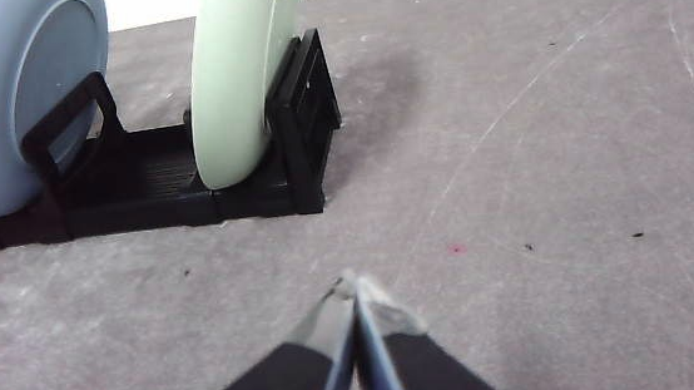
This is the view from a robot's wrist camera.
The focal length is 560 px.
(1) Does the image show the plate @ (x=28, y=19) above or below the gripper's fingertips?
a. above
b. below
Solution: a
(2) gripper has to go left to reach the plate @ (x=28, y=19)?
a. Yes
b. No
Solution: a
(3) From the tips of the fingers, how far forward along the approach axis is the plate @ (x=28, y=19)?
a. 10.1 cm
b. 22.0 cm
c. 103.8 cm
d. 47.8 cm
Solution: b
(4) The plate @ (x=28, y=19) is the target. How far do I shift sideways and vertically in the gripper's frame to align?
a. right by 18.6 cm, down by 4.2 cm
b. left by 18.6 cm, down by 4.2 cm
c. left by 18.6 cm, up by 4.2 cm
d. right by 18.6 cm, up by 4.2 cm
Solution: c
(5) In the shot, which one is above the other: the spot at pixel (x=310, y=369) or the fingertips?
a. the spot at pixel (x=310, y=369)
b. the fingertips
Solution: b
